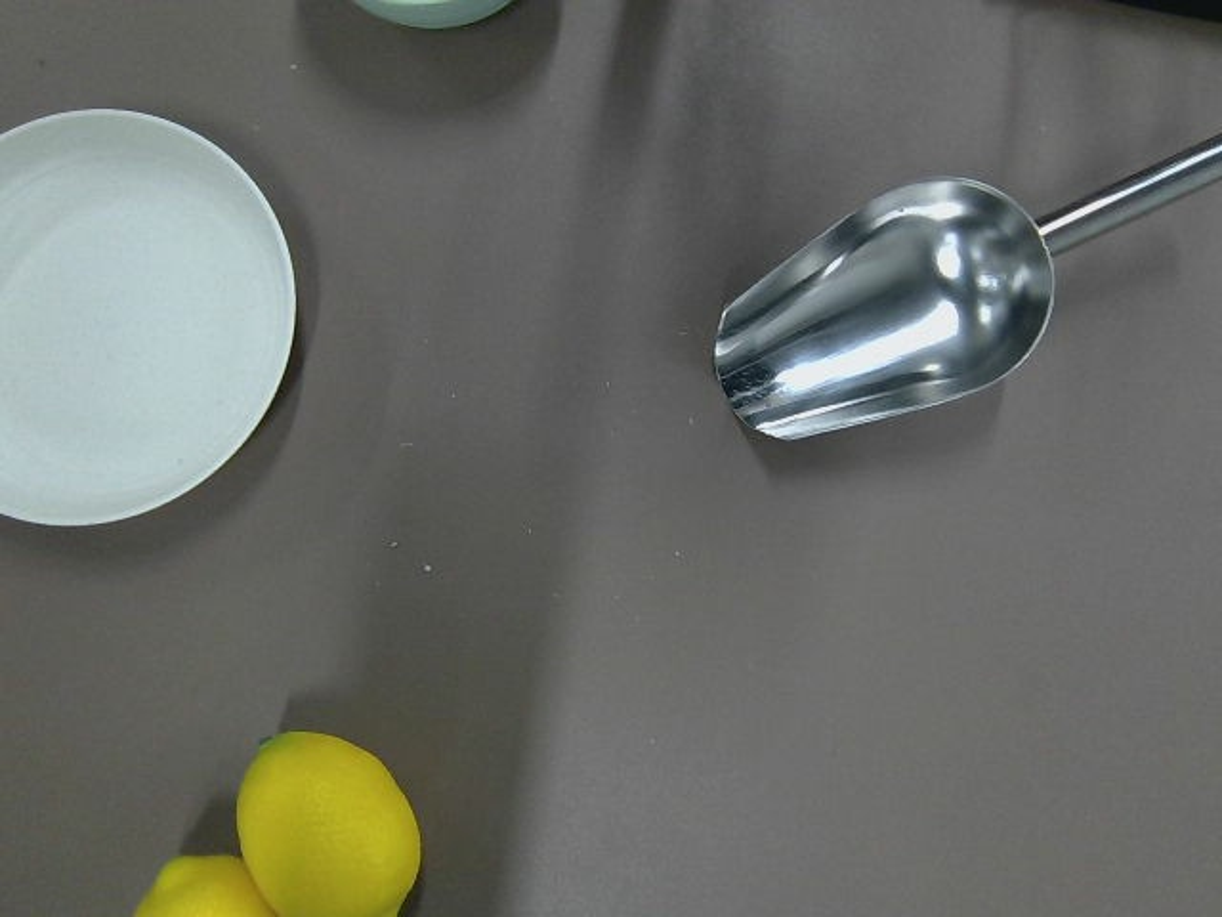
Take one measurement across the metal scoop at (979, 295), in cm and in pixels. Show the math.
True size ~ 9.0 cm
Edges: (946, 180), (1004, 378)
Size in pixels = sqrt((1004 - 946)**2 + (378 - 180)**2) = 206 px
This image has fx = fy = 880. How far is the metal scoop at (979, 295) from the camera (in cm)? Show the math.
Depth = focal length * true size / size in pixels = 880 * 9.0 / 206 = 38.4 cm
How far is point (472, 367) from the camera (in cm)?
42.7
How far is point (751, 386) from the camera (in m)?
0.41
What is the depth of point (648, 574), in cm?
41.3
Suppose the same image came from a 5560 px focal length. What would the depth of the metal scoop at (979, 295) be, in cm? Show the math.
Depth = focal length * true size / size in pixels = 5560 * 9.0 / 206 = 242.9 cm
